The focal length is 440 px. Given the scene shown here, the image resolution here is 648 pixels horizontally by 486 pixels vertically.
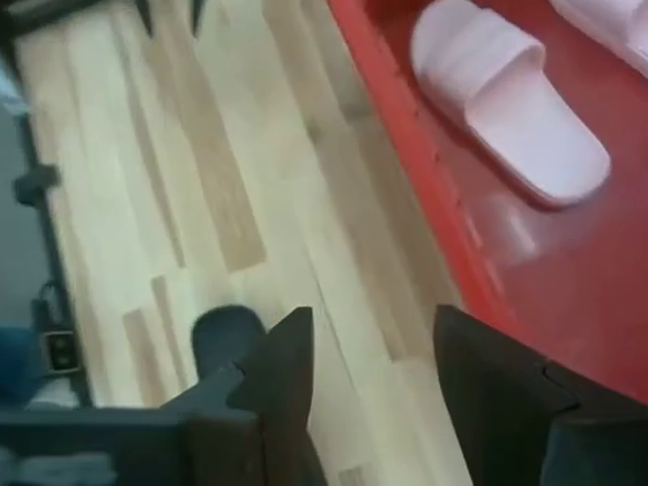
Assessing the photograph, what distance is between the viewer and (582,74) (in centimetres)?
44.9

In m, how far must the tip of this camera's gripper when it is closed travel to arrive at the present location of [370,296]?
0.34

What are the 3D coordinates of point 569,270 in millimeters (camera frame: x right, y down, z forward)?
(237, 27, 416)

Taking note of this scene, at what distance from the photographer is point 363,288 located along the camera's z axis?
452 mm

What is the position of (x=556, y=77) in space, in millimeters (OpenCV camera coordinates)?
(246, -175, 454)

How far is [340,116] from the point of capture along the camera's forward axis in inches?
19.46

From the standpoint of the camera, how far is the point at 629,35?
16.55 inches

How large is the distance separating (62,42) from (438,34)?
0.48 meters

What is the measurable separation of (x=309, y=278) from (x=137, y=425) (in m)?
0.43

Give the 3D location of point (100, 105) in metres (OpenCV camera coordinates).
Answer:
(-0.277, -0.170, 0.546)

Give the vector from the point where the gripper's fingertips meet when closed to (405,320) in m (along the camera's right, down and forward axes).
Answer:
(0.070, 0.059, 0.331)

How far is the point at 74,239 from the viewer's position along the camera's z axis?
1.692ft

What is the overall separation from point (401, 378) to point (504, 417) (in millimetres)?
377

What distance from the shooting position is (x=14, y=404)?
43.0 cm

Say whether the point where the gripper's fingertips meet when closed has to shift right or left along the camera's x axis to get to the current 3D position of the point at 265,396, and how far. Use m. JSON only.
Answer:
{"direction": "left", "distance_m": 0.021}

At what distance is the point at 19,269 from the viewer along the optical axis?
517 mm

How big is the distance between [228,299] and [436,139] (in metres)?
0.28

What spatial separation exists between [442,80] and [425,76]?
2.3cm

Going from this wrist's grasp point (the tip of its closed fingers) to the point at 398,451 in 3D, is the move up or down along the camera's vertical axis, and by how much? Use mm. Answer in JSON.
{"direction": "down", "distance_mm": 181}

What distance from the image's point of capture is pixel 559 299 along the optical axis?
41.2 cm

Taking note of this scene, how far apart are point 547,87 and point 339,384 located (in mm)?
356

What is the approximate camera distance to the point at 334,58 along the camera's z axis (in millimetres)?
509
